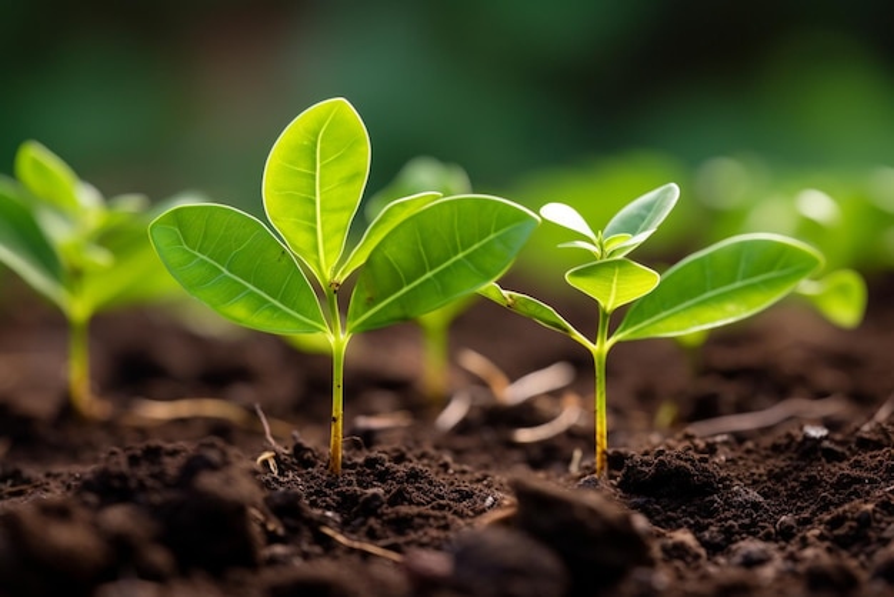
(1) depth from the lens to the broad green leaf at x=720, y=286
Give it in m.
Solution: I'd estimate 0.347 meters.
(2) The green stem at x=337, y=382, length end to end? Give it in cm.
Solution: Probably 4.0 centimeters.
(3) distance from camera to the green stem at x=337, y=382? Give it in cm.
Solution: Around 34.5 centimeters.
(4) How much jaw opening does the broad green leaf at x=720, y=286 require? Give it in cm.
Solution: Probably around 1.7 centimeters.
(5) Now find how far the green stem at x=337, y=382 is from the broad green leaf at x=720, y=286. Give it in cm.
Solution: Close to 8.6 centimeters.
